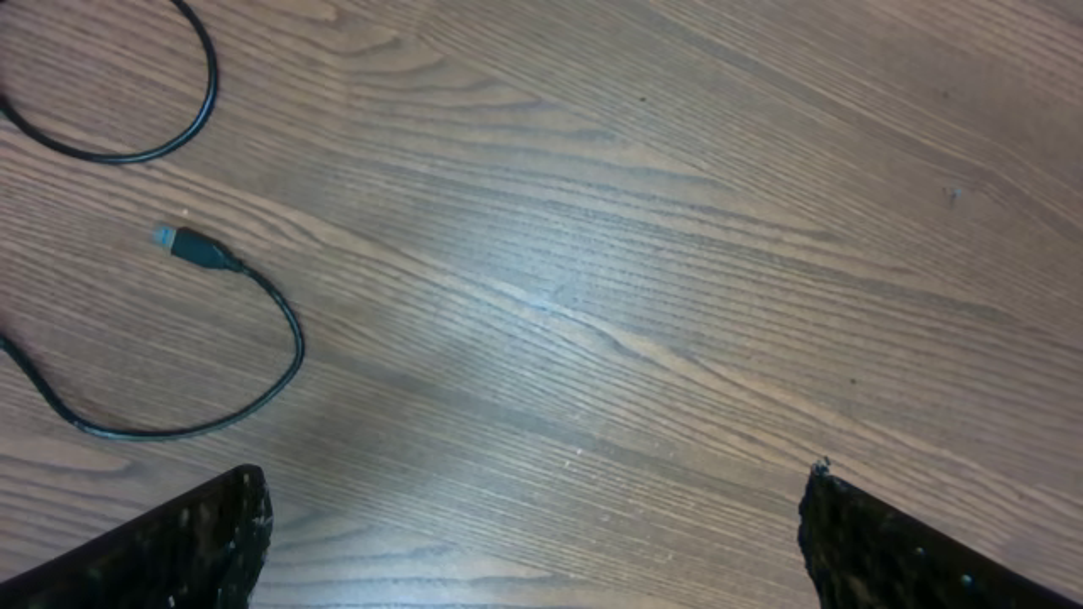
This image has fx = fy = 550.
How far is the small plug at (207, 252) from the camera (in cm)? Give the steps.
True size ≈ 4.9 cm
Edge pixels: (155, 230), (240, 267)
Size in the image = √((240 - 155)² + (267 - 230)²) = 93 px
Depth = focal length × true size / size in the image = 550 × 4.9 / 93 = 29.0 cm
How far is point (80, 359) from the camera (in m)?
0.295
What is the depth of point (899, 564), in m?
0.071
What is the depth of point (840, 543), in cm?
8.4
